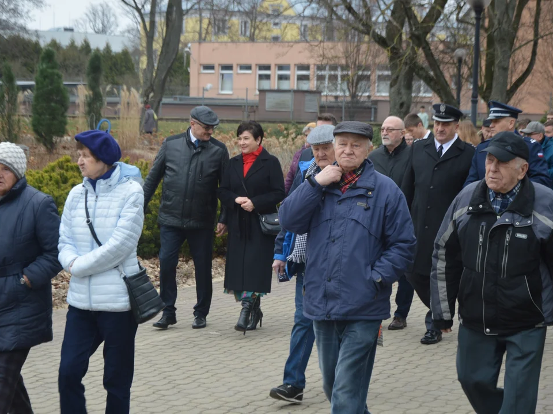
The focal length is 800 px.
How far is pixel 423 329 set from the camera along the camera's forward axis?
27.3ft

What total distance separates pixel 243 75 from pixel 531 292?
66131 mm

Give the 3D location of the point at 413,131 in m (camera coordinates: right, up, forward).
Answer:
(1.49, 0.83, 8.71)

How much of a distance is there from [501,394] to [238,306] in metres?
5.26

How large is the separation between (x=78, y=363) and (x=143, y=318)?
0.45 meters

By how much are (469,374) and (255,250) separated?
373 cm

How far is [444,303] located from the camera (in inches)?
185

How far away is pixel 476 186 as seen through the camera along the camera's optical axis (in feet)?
15.2

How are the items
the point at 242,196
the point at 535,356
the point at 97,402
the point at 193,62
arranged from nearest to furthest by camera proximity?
the point at 535,356 → the point at 97,402 → the point at 242,196 → the point at 193,62

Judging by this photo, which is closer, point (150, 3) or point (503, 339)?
point (503, 339)

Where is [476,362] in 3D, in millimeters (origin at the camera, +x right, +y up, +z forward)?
(1138, -885, 4536)

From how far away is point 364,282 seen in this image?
4.41 m

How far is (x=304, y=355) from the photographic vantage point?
5836 millimetres

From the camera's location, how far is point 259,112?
45531 millimetres

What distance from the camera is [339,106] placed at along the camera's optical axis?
143 ft

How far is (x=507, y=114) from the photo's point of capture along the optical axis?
7.34 metres

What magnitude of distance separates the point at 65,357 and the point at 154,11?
28.7 m

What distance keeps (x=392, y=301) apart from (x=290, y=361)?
4100 millimetres

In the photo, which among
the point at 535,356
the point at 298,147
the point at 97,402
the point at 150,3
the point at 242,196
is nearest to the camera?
the point at 535,356

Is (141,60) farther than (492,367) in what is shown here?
Yes

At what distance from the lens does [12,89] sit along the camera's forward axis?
58.3 ft

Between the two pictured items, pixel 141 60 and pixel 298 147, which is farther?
pixel 141 60

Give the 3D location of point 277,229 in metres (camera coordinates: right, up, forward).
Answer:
(0.01, -0.23, 7.91)
